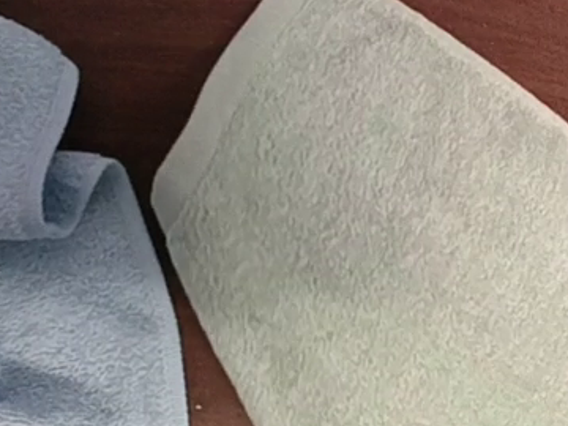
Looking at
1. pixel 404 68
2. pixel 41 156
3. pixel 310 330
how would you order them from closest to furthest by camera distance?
pixel 41 156
pixel 310 330
pixel 404 68

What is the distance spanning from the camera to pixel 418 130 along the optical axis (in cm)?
21.5

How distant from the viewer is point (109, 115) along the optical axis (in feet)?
0.628

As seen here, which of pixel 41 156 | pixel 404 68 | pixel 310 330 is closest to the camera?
pixel 41 156

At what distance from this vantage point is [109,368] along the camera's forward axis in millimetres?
174

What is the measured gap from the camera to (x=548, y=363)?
8.64 inches

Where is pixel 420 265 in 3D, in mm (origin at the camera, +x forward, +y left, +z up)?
(209, -55, -21)

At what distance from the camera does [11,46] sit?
16.4 cm

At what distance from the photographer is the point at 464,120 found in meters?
0.221

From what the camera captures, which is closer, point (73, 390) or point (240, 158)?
point (73, 390)

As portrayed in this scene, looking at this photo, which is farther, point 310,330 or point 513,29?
point 513,29

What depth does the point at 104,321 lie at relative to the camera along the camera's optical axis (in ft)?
0.579

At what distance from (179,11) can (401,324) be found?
15.4 cm

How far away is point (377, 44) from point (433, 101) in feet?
0.111

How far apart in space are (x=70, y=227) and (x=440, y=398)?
159 mm

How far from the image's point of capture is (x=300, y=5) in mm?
210

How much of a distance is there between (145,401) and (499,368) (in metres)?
0.147

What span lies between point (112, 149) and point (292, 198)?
0.070 meters

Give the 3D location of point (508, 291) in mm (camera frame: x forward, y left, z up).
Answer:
(217, -98, -34)

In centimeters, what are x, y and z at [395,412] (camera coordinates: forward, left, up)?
(20.1, -4.6, -8.0)

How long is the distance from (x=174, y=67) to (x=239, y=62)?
0.084 ft

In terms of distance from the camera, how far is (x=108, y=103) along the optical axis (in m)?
0.192
